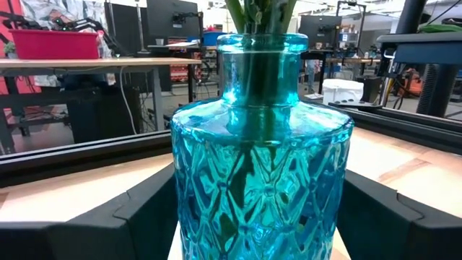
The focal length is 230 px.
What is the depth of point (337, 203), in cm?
8.4
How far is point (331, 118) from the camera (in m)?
0.081
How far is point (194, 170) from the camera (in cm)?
8.0
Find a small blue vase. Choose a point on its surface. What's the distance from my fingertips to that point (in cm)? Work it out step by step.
Where the fingertips would meet: at (254, 173), depth: about 11.0 cm
Small blue vase: at (262, 141), depth: about 7.1 cm
Ahead = object depth - fingertip depth = 7.1 - 11.0 = -3.9 cm
Right of the fingertips: about -0.1 cm
Down from the fingertips: about -1.6 cm
Distance = sqrt(ahead^2 + right^2 + down^2) = sqrt((-3.9)^2 + (-0.1)^2 + (-1.6)^2) = 4.2 cm
